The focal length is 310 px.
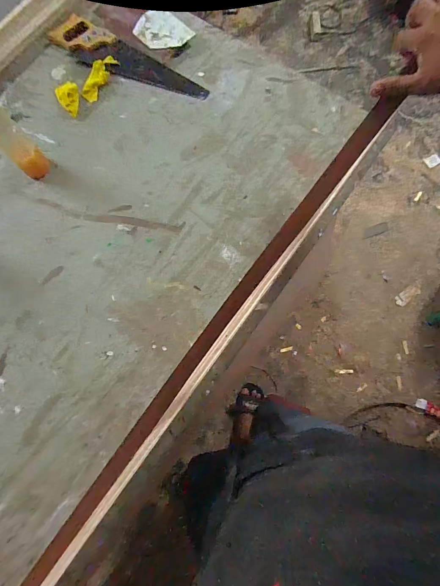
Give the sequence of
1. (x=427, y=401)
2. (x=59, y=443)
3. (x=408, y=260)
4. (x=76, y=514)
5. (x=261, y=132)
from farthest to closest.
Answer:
(x=408, y=260) → (x=427, y=401) → (x=261, y=132) → (x=59, y=443) → (x=76, y=514)

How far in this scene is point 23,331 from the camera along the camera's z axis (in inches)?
24.24

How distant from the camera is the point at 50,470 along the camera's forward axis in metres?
0.554

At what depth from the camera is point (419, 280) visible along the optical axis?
54.87 inches

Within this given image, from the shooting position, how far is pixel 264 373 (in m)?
1.395

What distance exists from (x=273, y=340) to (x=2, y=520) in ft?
3.647

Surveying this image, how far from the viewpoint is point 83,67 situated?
73.6 cm

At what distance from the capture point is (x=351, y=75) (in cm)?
173.5

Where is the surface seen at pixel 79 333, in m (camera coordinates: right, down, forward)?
(-0.278, 0.081, 0.608)

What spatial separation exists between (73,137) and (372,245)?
4.430 feet

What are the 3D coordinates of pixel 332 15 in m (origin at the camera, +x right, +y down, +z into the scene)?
(0.670, -1.653, 1.826)

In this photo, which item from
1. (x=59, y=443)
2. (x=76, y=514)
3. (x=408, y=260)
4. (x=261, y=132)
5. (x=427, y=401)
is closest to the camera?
(x=76, y=514)

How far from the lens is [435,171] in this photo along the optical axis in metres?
1.593

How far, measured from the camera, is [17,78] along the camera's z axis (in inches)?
29.45

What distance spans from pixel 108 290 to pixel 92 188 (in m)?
0.240

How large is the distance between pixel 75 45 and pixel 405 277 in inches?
58.22

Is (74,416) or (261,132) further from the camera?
(261,132)

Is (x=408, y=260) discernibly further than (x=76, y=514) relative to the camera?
Yes

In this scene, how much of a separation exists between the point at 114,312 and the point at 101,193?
0.893 ft

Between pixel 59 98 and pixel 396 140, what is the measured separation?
1652 millimetres

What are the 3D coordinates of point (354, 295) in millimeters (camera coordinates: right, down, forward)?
(643, 13, 1470)

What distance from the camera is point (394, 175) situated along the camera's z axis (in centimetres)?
159.1
